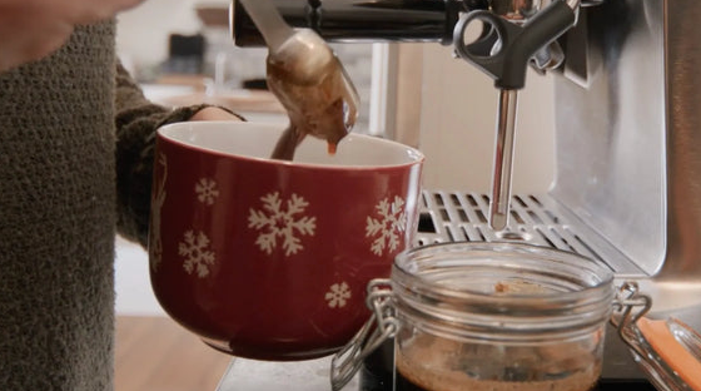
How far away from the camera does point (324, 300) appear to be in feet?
1.26

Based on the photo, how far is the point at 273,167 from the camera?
371 mm

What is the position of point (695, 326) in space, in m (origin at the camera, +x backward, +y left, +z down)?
(-0.46, -0.20, 0.08)

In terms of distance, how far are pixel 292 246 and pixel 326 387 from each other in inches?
4.9

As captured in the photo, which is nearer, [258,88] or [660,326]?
[660,326]

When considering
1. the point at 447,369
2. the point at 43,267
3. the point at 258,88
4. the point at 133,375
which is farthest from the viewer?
the point at 258,88

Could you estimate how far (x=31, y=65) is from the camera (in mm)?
402

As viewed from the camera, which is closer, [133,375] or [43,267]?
[43,267]

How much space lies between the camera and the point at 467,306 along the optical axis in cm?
32

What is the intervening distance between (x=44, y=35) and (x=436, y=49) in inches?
37.7

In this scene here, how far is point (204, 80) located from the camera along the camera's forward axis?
471cm

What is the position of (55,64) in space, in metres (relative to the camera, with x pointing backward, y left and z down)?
(-0.42, 0.14, -0.06)

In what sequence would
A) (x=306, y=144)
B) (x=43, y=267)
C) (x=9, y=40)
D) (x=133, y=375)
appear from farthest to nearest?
(x=133, y=375) → (x=306, y=144) → (x=43, y=267) → (x=9, y=40)

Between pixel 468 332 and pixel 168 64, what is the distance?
17.2ft

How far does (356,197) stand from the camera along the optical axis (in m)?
0.37

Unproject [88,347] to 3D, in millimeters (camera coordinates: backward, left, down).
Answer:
(-481, 139, 81)

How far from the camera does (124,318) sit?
6.63ft

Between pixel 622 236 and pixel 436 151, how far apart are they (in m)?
0.60

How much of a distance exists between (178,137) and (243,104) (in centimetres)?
279

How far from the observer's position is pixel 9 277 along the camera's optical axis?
41 cm

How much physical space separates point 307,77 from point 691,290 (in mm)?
256

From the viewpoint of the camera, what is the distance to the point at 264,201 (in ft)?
1.22

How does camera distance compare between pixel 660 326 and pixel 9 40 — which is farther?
pixel 660 326
